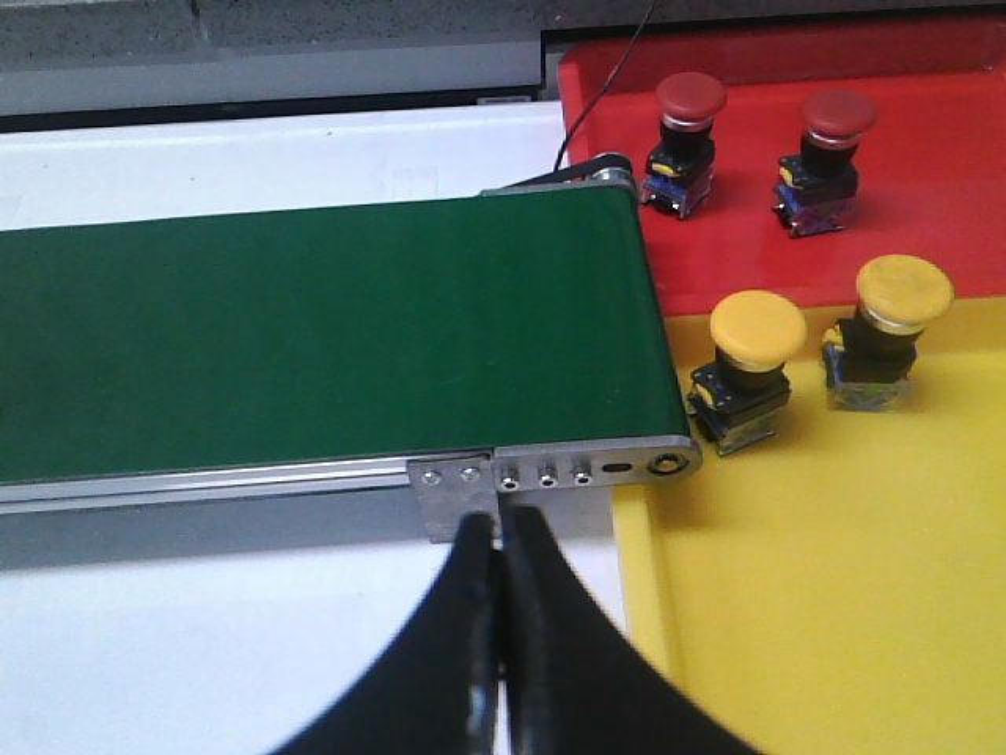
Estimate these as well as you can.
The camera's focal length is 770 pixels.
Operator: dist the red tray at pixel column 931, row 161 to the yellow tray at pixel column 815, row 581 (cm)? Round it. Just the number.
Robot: 30
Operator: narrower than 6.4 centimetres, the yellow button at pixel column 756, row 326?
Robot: yes
